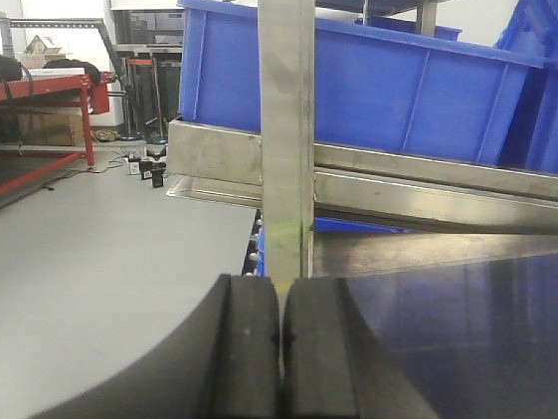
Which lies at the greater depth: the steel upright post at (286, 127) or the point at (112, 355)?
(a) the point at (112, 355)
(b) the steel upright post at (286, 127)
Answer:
a
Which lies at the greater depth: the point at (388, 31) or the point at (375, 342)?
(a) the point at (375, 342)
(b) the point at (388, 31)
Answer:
b
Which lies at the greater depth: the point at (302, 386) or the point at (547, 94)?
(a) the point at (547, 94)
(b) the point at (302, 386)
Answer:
a
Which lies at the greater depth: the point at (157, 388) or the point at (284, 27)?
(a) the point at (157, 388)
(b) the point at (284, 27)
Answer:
b
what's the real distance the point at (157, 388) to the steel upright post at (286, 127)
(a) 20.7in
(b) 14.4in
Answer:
a
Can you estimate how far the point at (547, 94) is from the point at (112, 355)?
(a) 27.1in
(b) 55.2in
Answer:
b
